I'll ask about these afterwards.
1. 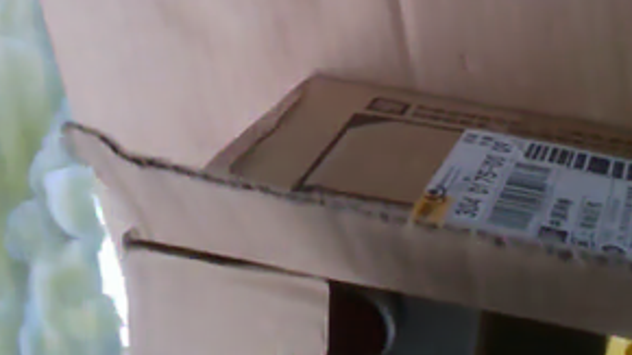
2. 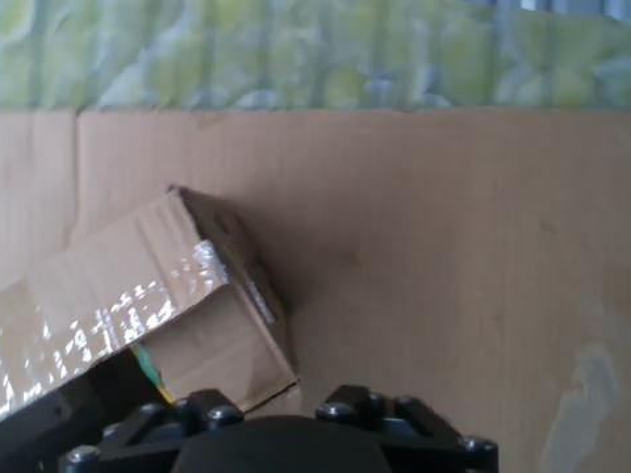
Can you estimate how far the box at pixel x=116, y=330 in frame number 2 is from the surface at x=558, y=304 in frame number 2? Around 29.3 centimeters.
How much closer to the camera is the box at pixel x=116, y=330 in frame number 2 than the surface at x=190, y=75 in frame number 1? 14.5 centimeters.
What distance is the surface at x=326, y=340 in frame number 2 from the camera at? Around 40.0 centimeters.
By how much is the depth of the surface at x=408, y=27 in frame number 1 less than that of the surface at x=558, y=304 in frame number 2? 5.5 centimeters.
